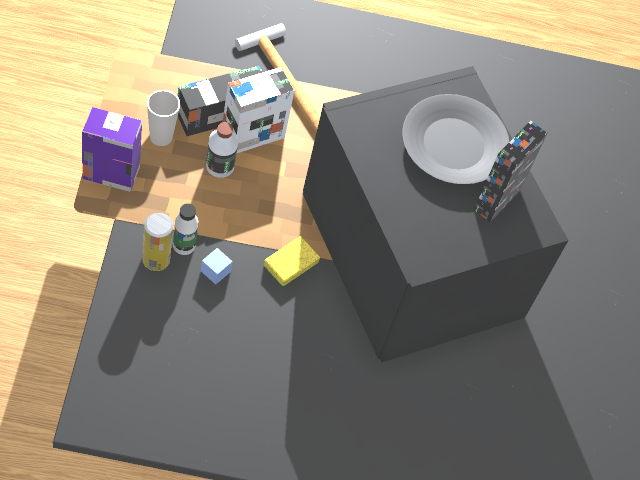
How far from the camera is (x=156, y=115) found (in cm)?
274.0

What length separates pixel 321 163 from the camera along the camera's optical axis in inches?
105.20

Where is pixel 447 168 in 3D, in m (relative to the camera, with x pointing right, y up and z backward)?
(0.230, 0.129, -2.542)

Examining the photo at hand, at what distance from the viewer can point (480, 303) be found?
259.9cm

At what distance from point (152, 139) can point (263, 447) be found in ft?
2.254

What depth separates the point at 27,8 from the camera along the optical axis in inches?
152.95

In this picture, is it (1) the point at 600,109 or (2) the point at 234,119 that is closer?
(2) the point at 234,119

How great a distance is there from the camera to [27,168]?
3.621 metres

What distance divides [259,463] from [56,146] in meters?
1.433

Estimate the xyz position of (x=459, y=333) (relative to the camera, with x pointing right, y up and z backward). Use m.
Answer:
(0.266, -0.178, -2.689)

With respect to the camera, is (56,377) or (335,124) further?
(56,377)

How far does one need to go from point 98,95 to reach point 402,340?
1495 mm

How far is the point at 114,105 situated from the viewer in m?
2.878

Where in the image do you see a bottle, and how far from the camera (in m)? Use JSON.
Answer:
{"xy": [222, 151], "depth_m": 2.746}

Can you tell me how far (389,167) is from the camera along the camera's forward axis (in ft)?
8.305

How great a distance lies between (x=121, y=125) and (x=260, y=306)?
432 millimetres

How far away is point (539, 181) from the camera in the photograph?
292.9cm

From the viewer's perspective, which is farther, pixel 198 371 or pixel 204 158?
pixel 204 158
